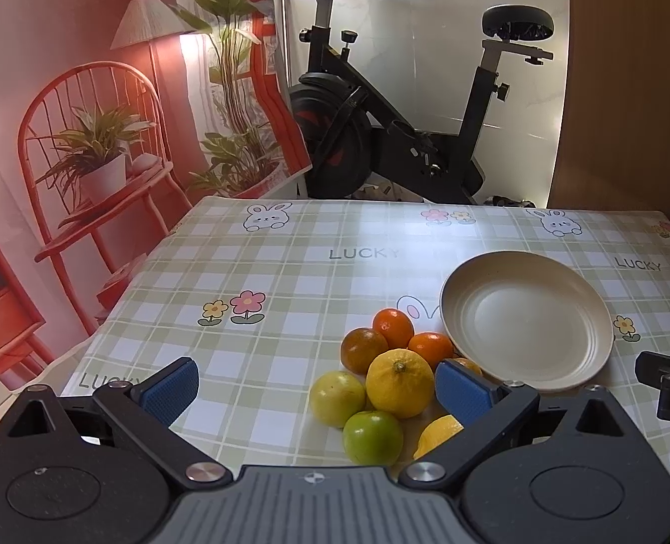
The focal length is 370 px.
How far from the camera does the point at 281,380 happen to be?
332mm

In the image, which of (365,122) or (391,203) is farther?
(365,122)

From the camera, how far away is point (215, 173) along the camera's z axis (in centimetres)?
104.2

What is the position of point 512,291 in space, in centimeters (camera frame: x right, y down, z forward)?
(20.0, 2.1, 38.9)

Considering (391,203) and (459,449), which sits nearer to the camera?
(459,449)

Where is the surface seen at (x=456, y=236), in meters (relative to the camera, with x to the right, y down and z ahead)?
(0.164, -0.047, 0.486)

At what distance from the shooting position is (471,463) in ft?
0.206

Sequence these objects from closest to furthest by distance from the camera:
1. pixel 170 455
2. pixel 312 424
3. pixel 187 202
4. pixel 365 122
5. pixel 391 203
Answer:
pixel 170 455 → pixel 312 424 → pixel 391 203 → pixel 187 202 → pixel 365 122

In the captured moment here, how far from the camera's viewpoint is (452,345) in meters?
0.317

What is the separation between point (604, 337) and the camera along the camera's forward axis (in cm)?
30.1

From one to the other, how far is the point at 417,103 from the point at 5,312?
1.466 metres

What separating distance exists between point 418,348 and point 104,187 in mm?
794

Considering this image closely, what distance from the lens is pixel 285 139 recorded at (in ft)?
4.002

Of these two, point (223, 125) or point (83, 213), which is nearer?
point (83, 213)

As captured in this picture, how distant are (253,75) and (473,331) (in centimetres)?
107.6

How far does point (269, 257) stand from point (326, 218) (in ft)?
0.370

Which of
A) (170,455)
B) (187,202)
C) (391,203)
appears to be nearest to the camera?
(170,455)

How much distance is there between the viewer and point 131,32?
0.648m

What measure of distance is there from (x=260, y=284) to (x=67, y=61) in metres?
0.668

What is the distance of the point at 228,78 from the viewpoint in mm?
993

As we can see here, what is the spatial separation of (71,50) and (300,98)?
0.834m

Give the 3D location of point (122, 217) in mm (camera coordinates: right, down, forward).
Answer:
(-525, -136, 816)

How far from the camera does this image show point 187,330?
15.23 inches
